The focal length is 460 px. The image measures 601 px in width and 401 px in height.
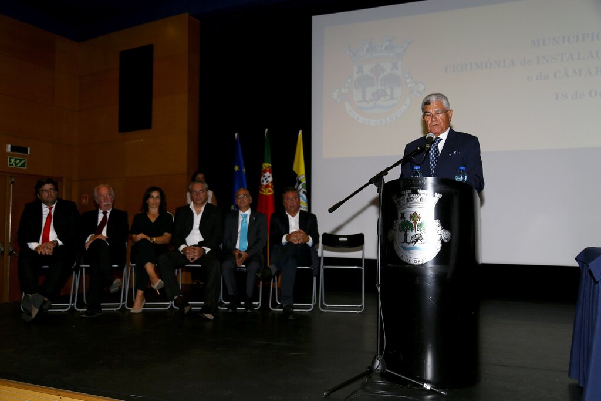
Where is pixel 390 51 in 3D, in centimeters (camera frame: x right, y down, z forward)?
(103, -171, 532)

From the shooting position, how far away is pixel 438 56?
5.11 metres

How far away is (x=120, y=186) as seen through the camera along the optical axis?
7.28 meters

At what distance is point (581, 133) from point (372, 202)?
2.18m

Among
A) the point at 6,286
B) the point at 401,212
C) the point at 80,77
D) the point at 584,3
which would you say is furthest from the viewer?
the point at 80,77

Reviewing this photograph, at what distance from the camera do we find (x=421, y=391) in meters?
2.19

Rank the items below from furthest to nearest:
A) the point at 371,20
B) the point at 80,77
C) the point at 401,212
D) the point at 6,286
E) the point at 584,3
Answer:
the point at 80,77 → the point at 6,286 → the point at 371,20 → the point at 584,3 → the point at 401,212

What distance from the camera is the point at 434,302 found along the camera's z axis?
7.15 feet

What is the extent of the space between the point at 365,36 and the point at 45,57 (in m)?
5.12

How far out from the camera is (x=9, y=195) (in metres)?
6.73

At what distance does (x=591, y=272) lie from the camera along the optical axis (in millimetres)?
2043

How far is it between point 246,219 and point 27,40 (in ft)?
16.0

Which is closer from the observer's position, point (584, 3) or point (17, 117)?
point (584, 3)

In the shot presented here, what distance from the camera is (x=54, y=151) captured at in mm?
7398

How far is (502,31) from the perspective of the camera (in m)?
4.82

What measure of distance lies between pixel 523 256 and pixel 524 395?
276 centimetres

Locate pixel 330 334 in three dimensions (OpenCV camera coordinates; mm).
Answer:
(226, 1024, 3529)

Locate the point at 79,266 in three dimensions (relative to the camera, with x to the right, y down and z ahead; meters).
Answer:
(-2.26, 0.67, 4.74)

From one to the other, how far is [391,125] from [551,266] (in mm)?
2377

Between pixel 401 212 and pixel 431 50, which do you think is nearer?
pixel 401 212

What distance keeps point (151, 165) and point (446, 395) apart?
5.83 metres

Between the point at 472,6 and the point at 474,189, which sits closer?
the point at 474,189

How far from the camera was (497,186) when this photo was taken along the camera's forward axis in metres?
4.82
